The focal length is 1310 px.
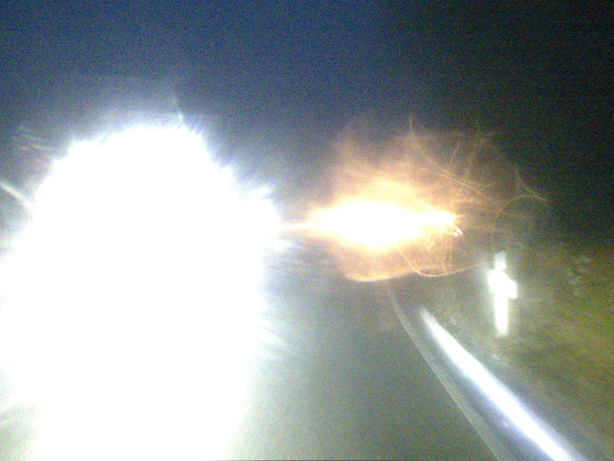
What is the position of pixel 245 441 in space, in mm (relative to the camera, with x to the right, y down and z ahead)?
(-414, 1404, 8814)

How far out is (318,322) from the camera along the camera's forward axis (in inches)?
711

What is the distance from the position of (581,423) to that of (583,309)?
19.2 ft

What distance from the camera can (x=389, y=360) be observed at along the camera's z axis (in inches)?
540

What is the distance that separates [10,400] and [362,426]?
282cm

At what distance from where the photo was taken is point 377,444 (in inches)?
345

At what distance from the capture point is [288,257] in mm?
71222

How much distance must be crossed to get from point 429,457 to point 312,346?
20.9 ft

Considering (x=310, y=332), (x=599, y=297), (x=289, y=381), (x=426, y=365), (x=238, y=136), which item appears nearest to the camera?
(x=289, y=381)

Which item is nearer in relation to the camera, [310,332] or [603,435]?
[603,435]

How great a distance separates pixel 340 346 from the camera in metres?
14.9

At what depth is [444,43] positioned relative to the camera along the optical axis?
138ft

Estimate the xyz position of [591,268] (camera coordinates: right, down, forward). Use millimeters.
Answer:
(3289, 437, 15220)

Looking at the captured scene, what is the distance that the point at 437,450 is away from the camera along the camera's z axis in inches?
338

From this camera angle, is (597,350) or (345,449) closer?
(345,449)

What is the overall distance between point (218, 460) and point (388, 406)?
8.30ft

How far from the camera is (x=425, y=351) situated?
1406 centimetres

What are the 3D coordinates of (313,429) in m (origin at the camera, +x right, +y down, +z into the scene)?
(0.05, 1.40, 9.31)

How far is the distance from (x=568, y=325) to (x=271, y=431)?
5642 millimetres

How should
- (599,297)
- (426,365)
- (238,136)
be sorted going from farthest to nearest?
(238,136) > (599,297) > (426,365)

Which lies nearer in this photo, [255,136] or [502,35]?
[502,35]

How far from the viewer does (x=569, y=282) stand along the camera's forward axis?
16316 millimetres

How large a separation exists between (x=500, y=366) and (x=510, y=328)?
16.5 inches
